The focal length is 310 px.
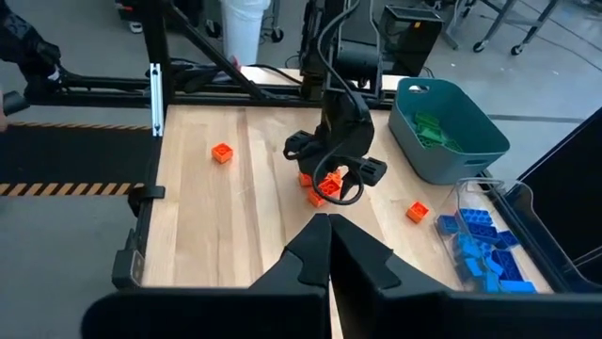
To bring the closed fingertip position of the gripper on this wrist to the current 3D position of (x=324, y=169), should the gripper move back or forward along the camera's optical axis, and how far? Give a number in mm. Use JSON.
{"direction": "forward", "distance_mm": 349}

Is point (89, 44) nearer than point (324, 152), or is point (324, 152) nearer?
point (324, 152)

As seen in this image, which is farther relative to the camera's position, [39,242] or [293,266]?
[39,242]

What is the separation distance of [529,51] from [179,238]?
4543mm

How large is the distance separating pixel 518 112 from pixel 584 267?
68.19 inches

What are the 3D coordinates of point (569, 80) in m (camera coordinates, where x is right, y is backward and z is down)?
(2.883, -3.264, -0.980)

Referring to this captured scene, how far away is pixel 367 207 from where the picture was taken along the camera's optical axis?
0.62 metres

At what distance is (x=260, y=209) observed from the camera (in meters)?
0.57

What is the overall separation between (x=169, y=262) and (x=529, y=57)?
4377 mm

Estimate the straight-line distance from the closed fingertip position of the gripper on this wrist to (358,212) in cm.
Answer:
51.4

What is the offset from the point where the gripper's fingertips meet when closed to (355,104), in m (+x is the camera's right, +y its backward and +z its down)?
(0.058, -0.288, -0.105)

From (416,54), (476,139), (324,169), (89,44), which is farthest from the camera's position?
(416,54)

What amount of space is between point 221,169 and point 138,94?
289 millimetres

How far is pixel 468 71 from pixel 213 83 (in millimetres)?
3004

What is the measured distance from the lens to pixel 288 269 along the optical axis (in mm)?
65

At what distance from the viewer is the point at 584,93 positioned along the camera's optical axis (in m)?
3.12

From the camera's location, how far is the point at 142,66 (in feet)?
7.03

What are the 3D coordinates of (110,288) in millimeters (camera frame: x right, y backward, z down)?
(-771, -1215, 471)

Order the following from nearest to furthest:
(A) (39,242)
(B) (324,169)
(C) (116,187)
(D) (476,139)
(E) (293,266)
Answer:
1. (E) (293,266)
2. (B) (324,169)
3. (C) (116,187)
4. (D) (476,139)
5. (A) (39,242)

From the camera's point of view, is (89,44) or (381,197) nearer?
(381,197)

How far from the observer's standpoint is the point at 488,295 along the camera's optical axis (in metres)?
0.04

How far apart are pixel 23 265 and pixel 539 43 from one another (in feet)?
17.39

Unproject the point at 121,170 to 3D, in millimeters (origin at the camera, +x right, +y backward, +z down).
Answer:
(-346, -582, -1)

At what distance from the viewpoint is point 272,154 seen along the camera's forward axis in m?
0.67

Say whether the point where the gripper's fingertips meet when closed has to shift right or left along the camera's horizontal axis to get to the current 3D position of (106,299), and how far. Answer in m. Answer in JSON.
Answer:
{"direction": "left", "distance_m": 0.033}

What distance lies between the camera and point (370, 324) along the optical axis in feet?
0.21

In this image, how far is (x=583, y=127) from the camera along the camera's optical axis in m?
1.39
